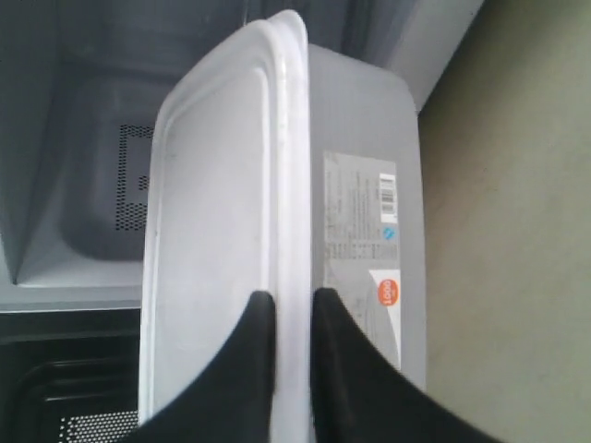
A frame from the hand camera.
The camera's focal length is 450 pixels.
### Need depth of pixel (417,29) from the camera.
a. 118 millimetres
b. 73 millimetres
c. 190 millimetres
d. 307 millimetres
c

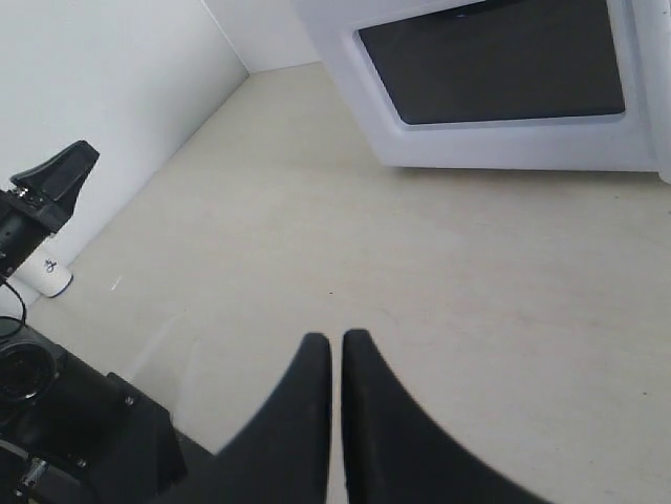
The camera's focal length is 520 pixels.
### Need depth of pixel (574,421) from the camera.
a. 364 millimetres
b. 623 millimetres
a

